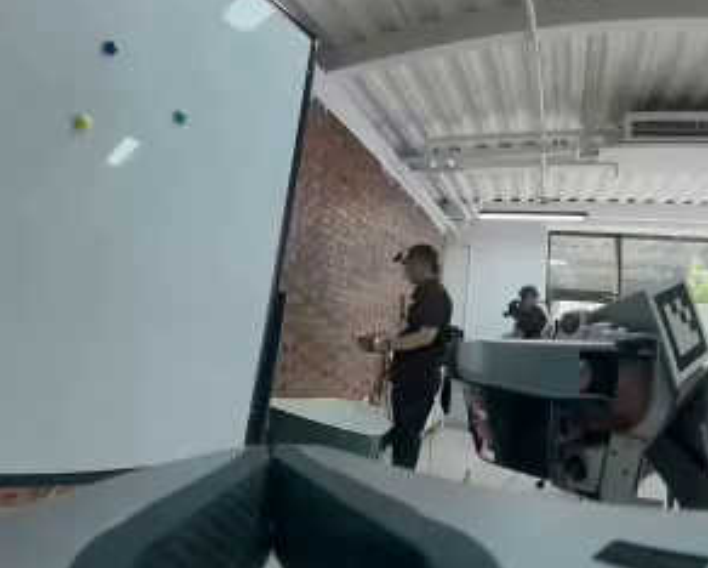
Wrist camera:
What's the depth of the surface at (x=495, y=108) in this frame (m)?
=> 3.00 m
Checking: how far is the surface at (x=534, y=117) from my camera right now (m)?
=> 3.07 m
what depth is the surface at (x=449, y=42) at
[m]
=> 2.02 m
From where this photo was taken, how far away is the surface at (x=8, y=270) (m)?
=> 0.31 m
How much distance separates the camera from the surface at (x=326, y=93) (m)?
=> 2.38 m
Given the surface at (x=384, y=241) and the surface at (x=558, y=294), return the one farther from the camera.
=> The surface at (x=558, y=294)
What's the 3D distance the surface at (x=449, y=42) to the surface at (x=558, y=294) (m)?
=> 3.57 m
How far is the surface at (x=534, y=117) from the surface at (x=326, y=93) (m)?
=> 1.97 m
